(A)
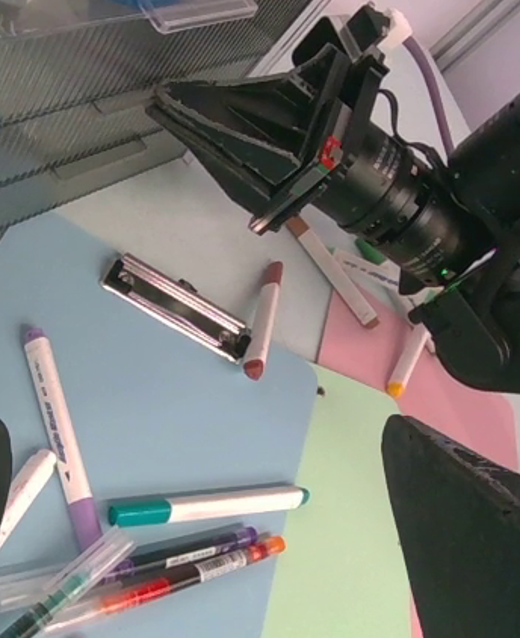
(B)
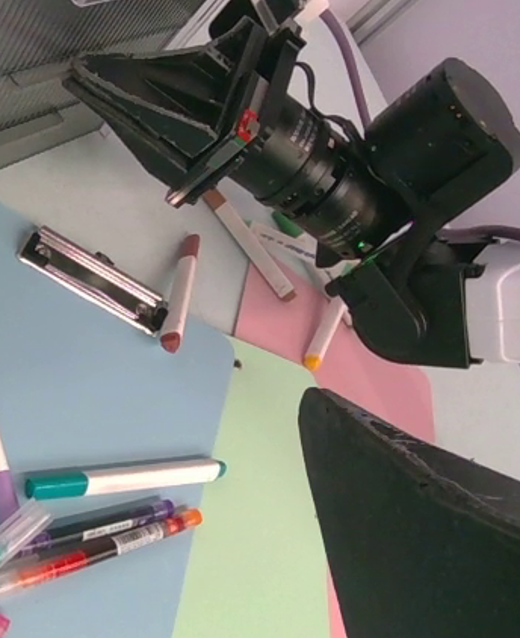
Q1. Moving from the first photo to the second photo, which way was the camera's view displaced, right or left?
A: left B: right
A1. B: right

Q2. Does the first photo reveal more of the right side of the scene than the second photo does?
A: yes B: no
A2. B: no

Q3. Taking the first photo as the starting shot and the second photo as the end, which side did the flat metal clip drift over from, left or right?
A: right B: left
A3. A: right

